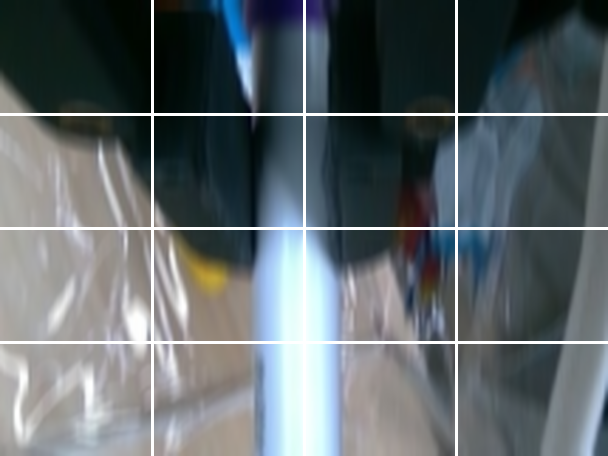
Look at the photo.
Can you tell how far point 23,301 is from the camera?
about 11.4 inches
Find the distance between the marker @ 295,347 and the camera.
about 4.4 inches
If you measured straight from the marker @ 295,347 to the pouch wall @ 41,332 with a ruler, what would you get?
about 8.6 inches
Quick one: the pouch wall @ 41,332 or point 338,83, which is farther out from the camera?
the pouch wall @ 41,332
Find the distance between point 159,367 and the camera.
about 11.7 inches
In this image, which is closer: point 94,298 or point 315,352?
point 315,352
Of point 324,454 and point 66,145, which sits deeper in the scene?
point 66,145
